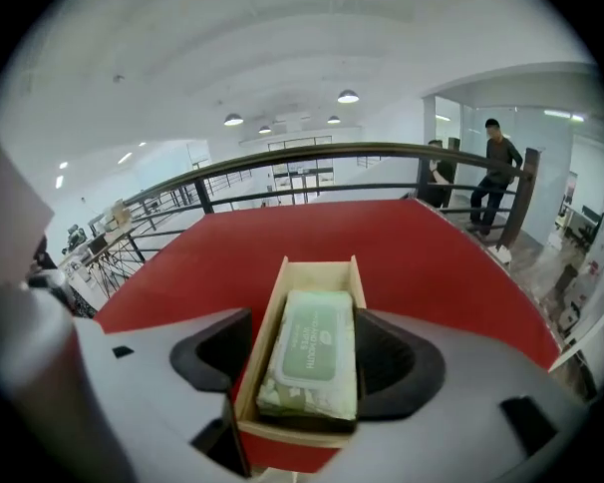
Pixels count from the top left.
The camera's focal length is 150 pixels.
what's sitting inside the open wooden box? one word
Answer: wipes
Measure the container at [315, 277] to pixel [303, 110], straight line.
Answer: 288.7 in.
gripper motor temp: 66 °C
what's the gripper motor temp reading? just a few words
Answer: 66 °C
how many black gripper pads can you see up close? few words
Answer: two pads
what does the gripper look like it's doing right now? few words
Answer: gripping a wooden box
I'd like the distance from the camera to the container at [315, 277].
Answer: 10.5 in.
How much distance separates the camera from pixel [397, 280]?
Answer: 11.3 in.
